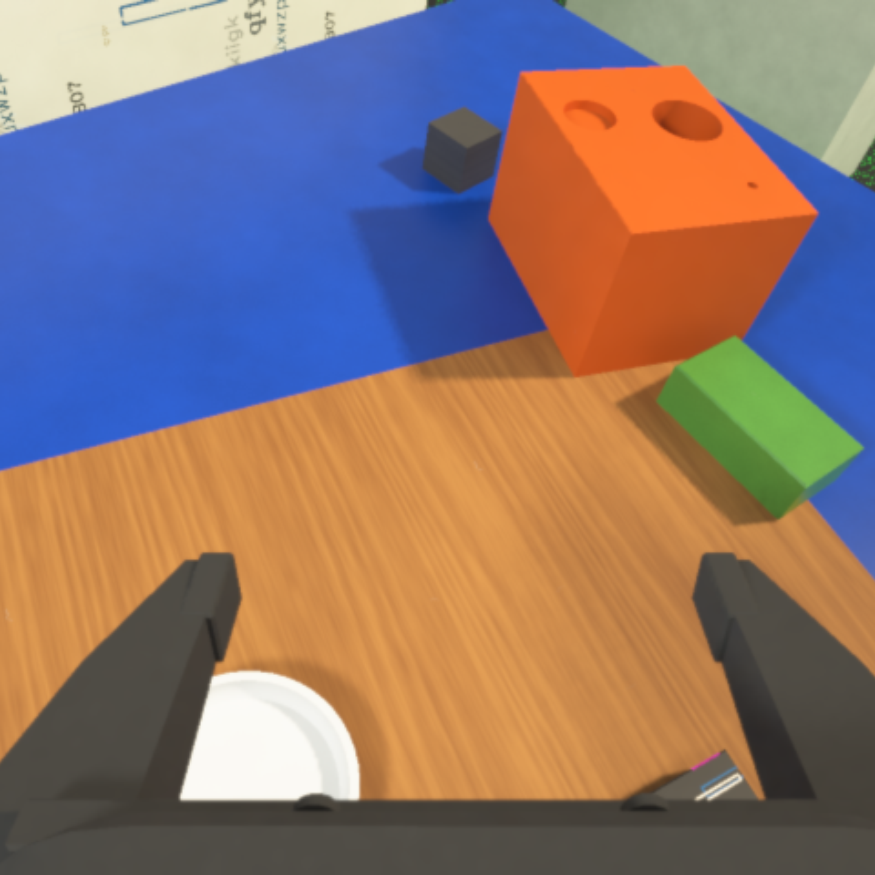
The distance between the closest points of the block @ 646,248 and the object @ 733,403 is 0.3 inches.
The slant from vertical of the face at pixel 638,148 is 90°.
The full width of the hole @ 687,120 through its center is 1.1 inches.
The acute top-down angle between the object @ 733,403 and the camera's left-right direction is 55°.
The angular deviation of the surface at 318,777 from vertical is 90°.
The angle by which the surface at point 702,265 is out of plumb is 0°.
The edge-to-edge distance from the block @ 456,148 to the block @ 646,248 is 0.9 inches.
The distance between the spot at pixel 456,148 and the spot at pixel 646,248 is 5.3 inches.
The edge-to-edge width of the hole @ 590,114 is 0.8 inches.
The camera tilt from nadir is 39°.
